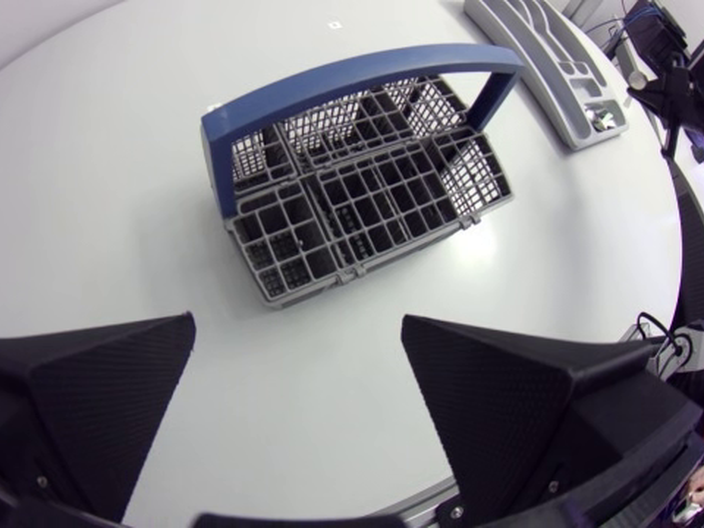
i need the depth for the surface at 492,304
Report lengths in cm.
Approximately 36.2 centimetres
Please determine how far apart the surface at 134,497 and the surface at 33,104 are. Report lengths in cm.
Approximately 59.4 centimetres
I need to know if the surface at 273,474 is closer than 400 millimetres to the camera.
Yes
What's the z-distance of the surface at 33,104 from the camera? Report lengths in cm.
Approximately 29.7 centimetres
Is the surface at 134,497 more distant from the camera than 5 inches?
Yes
